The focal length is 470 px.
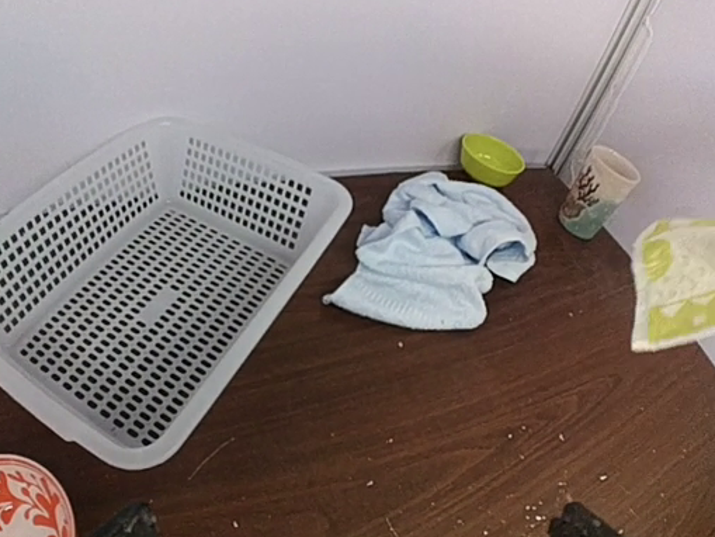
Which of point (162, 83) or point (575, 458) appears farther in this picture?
point (162, 83)

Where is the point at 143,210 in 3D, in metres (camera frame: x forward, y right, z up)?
(0.520, -0.252, 0.071)

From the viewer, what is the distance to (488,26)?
62.0 centimetres

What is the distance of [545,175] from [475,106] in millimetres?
229

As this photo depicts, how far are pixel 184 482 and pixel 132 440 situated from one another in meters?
0.058

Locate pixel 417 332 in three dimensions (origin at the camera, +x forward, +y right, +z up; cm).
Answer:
(51.3, 6.6, -7.0)

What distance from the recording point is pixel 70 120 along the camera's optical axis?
0.469m

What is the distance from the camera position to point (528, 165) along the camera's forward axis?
0.908 meters

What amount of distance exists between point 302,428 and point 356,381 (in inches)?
2.95

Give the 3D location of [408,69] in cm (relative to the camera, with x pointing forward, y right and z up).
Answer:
(62.9, 7.2, 28.2)

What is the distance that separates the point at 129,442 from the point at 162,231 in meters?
0.257

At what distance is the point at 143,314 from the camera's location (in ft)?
1.433

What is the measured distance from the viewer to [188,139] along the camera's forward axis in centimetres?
51.1

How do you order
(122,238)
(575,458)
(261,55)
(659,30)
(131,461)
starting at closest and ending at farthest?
(131,461) < (575,458) < (122,238) < (261,55) < (659,30)

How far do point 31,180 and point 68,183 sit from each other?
154mm

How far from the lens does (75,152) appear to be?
19.65 inches

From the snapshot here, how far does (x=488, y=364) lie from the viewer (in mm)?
505

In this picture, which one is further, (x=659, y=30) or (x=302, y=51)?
(x=659, y=30)

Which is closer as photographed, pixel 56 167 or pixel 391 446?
pixel 391 446

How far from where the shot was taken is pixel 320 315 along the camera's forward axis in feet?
1.637

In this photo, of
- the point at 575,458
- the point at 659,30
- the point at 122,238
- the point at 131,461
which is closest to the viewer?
the point at 131,461

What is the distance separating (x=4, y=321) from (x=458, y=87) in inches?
26.48

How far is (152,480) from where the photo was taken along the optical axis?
1.103ft
